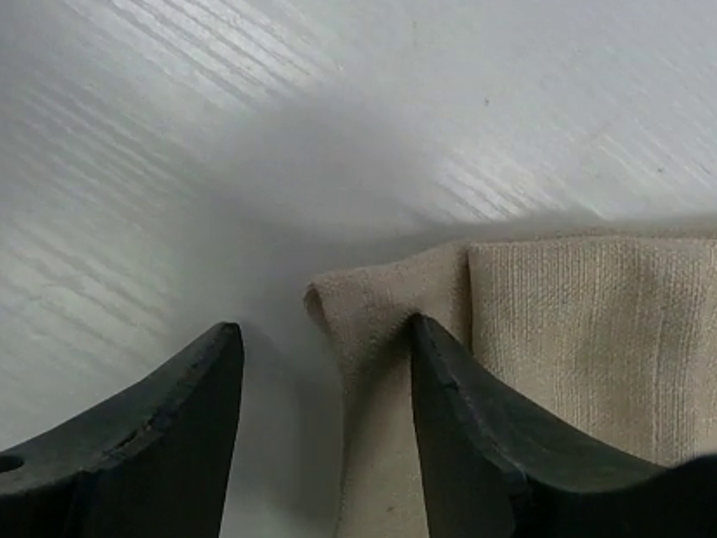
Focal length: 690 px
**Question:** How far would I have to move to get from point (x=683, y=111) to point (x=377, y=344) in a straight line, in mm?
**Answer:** 92 millimeters

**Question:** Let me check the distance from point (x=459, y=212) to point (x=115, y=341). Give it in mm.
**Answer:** 85 millimeters

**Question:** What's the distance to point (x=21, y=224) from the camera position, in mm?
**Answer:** 149 millimeters

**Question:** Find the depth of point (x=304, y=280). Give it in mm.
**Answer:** 159 millimeters

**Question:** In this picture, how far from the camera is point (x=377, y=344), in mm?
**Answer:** 155 millimeters

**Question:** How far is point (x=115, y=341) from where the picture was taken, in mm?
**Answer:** 157 millimeters

